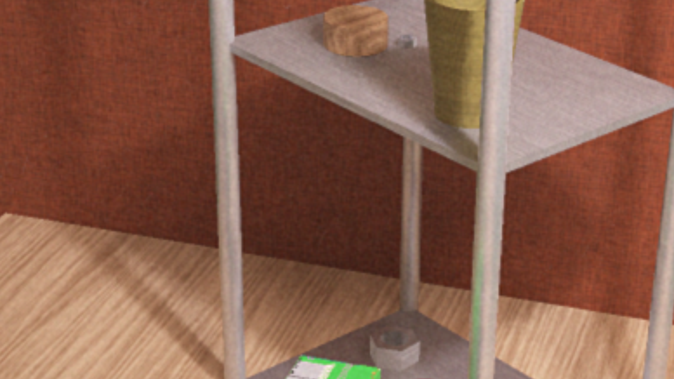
Please verify whether the lens is less than 2 metres from the point at 98,372. (Y/N)
Y
How far does the point at 490,336 lie from the point of view of this shot? Roughly is fine.
The point at 490,336 is at a depth of 1.0 metres.
Camera distance of the point at 553,11? Roughly is fine.
The range from the camera to the point at 553,11 is 1.3 metres.
0.79 metres — is the point at 290,355 closer than that to the camera? (Y/N)
N
How far is the point at 643,237 from where the picture was taken? Roughly is fine.
The camera sees the point at 643,237 at a depth of 1.4 metres.
I want to know how far the point at 593,35 is from the camera. Roughly is fine.
The depth of the point at 593,35 is 1.3 metres.
The point at 459,357: more than 2 metres from the lens or not? (Y/N)
N
